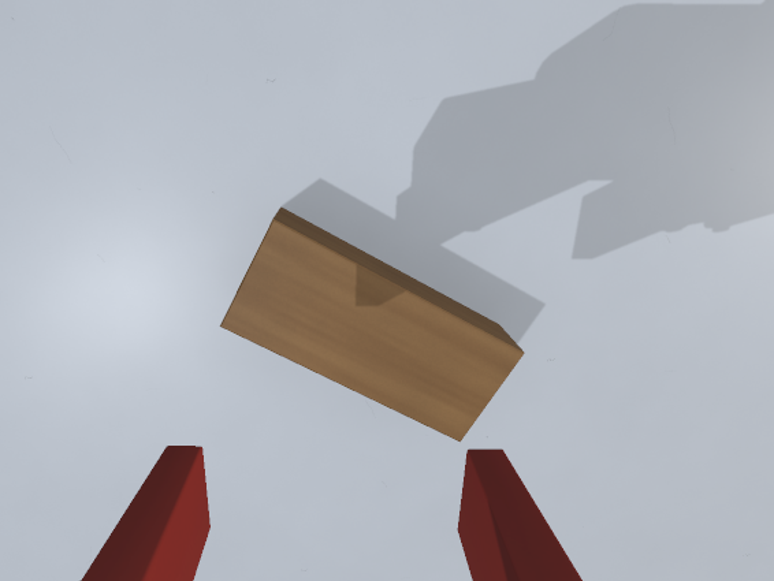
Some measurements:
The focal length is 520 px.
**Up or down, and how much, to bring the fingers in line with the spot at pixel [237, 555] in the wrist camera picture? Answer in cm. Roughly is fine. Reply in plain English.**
About 13cm down.

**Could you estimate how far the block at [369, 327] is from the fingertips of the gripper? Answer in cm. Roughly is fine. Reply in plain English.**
I estimate 8cm.

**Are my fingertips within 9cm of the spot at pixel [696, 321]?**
no

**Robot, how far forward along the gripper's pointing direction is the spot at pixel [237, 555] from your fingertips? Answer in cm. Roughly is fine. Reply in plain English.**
Roughly 11cm ahead of the tips.

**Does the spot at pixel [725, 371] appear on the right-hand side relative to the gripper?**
yes

